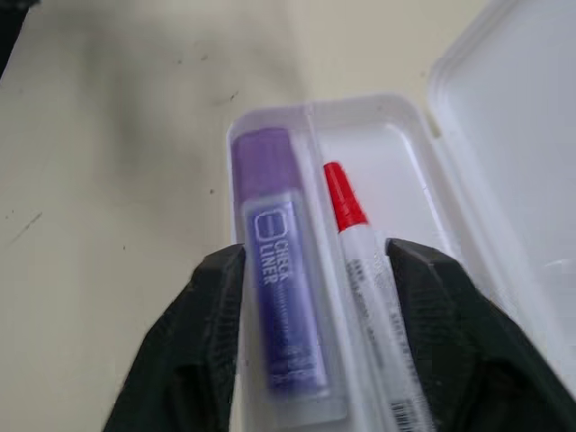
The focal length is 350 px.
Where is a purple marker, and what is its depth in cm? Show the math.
Pixel: (280, 298)
Edge pixels: (255, 282), (318, 271)
Span in the image = √((318 − 255)² + (282 − 271)²) = 64 px
Real span ≈ 2.4 cm
Depth = focal length × real span / span in the image = 350 × 2.4 / 64 = 13.1 cm
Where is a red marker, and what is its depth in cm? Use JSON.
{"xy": [346, 202], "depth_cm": 14.8}
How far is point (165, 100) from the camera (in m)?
0.204
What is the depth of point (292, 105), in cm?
19.0
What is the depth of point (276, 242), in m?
0.134
